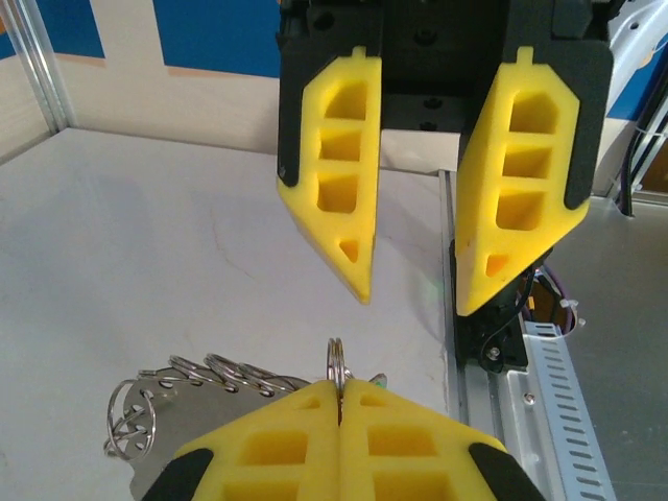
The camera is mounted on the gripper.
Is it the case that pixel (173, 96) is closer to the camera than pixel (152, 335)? no
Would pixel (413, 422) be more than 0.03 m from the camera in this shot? yes
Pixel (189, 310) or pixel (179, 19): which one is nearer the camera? pixel (189, 310)
